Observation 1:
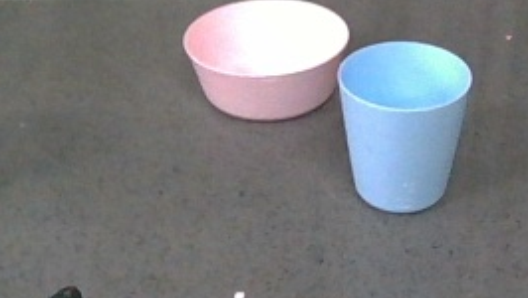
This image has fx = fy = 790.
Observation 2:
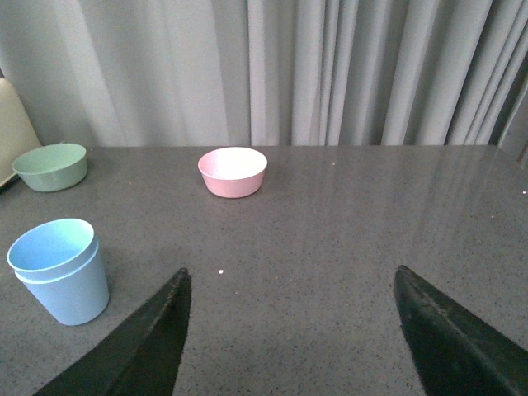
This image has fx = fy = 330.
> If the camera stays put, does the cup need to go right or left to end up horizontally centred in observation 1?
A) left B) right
A
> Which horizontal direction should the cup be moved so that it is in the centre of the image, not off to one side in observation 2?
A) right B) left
A
